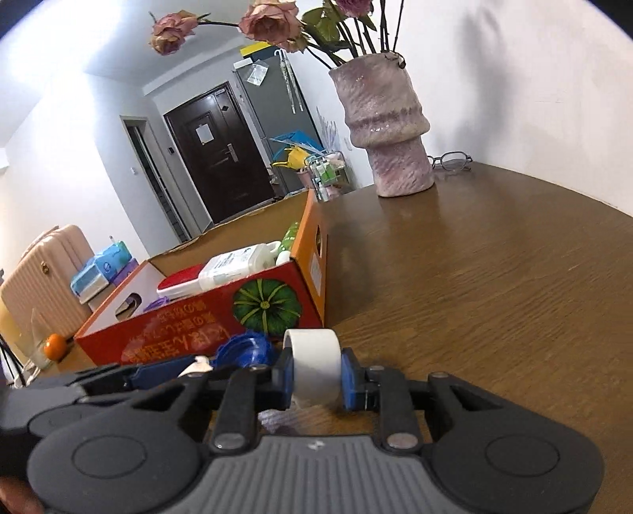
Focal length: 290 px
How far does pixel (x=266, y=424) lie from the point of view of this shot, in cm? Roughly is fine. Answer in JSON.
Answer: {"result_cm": 18}
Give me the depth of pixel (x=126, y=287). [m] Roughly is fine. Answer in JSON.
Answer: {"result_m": 0.40}
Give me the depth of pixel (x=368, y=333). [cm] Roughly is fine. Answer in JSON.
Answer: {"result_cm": 23}
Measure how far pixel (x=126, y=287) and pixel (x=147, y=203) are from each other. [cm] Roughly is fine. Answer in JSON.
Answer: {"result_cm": 306}
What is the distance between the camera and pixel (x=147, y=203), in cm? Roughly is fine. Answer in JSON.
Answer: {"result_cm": 283}
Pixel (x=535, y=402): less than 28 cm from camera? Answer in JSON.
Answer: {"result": true}
